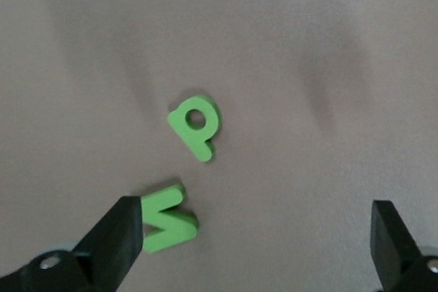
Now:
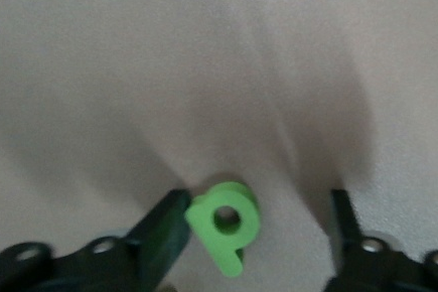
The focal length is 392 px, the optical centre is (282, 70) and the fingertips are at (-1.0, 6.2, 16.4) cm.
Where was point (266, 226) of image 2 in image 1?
[230, 125]
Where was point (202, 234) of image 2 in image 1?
[180, 131]
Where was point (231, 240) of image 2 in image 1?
[200, 133]
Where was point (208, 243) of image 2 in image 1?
[185, 137]
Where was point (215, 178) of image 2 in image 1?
[187, 93]
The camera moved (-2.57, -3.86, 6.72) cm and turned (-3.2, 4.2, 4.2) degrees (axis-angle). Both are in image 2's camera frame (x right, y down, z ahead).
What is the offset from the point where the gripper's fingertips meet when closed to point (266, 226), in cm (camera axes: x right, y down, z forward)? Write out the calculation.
In image 1: (230, 125)
Lens distortion: small
Corrected for the turn = (230, 125) rotated by (3.2, -4.2, -4.2) degrees = (204, 108)
Shift in y = 108 - 226 = -118 px
Pixels from centre = 108 - 70 = 38 px
Depth = (focal length * move down - pixels from centre * move ahead) / shift = (392 * (-3.86) - 38 * 6.72) / (-118) = (-1513.12 - 255.36) / (-118) = -1768.48 / (-118) = 15.0 cm
Right of the camera = (x - centre x) * depth / focal length = (266 - 282) * 15.0 / 392 = -0.6 cm
Down from the camera = (y - centre y) * depth / focal length = (226 - 70) * 15.0 / 392 = 6.0 cm
From the fingertips = (right, down, depth) - fingertips = (-0.6, 6.0, 15.0) - (-1.0, 6.2, 16.4) = (0.4, -0.2, -1.4) cm
Between the fingers? yes
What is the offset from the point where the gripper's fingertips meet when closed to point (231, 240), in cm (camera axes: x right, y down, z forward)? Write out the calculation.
In image 1: (200, 133)
Lens distortion: small
Corrected for the turn = (200, 133) rotated by (3.2, -4.2, -4.2) degrees = (174, 119)
Shift in y = 119 - 240 = -121 px
Pixels from centre = 119 - 70 = 49 px
Depth = (focal length * move down - pixels from centre * move ahead) / shift = (392 * (-3.86) - 49 * 6.72) / (-121) = (-1513.12 - 329.28) / (-121) = -1842.4 / (-121) = 15.2 cm
Right of the camera = (x - centre x) * depth / focal length = (231 - 282) * 15.2 / 392 = -2.0 cm
Down from the camera = (y - centre y) * depth / focal length = (240 - 70) * 15.2 / 392 = 6.6 cm
From the fingertips = (right, down, depth) - fingertips = (-2.0, 6.6, 15.2) - (-1.0, 6.2, 16.4) = (-1.0, 0.4, -1.2) cm
Between the fingers? yes
